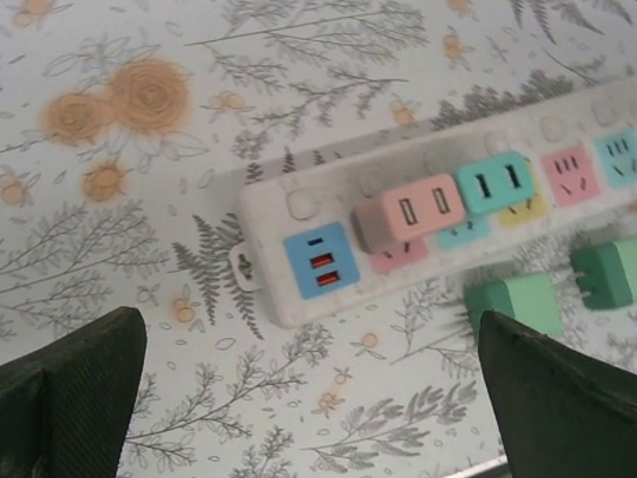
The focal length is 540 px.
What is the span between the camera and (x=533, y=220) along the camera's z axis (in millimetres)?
323

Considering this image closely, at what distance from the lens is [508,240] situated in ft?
1.04

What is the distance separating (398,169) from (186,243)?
4.90 inches

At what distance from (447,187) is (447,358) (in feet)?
0.39

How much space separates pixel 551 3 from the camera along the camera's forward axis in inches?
15.41

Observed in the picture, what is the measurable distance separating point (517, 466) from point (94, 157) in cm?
25.8

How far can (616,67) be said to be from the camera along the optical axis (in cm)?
39.8

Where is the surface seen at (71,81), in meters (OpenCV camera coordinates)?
(-0.136, -0.087, 0.296)

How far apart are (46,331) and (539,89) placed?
34.4 cm

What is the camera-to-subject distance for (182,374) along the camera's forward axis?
0.29 m

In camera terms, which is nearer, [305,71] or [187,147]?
[187,147]

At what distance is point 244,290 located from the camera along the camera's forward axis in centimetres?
29.8

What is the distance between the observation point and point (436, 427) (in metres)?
0.32

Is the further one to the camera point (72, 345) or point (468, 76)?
point (468, 76)

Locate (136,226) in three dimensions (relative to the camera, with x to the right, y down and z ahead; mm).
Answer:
(-99, -7, 293)

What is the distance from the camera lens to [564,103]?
34.2cm

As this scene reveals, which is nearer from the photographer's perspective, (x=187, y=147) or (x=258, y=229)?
(x=258, y=229)
